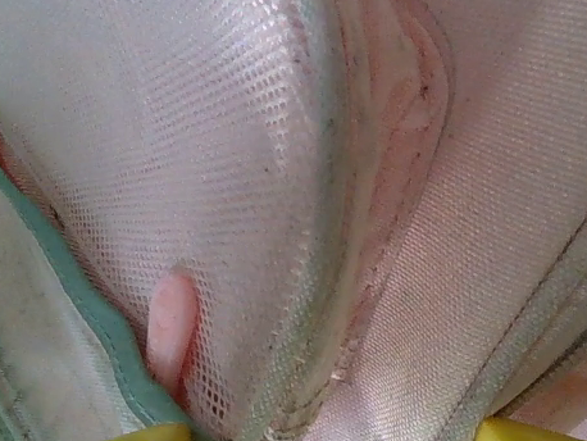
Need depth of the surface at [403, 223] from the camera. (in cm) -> 10 centimetres from the camera.
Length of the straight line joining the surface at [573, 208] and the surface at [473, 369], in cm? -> Best guess: 3 centimetres.
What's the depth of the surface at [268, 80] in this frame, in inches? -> Somewhere near 3 inches.
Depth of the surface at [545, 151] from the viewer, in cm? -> Somewhere near 8 centimetres.
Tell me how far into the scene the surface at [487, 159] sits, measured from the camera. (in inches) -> About 3 inches.
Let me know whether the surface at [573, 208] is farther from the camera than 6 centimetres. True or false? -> true
